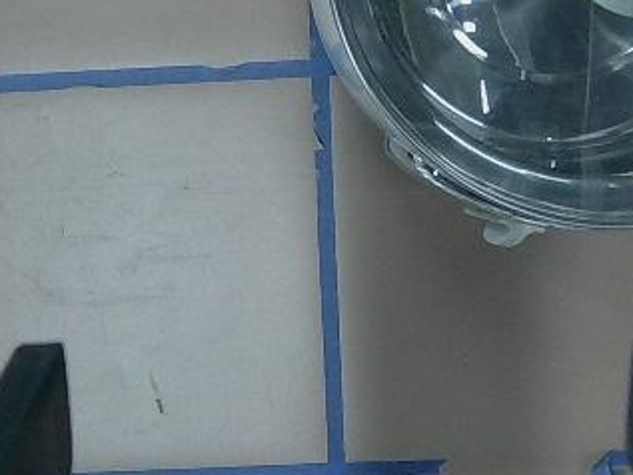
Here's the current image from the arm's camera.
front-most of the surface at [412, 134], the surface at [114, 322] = the surface at [412, 134]
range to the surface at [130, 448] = 0.56 m
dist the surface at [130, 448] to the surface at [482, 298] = 0.22 m
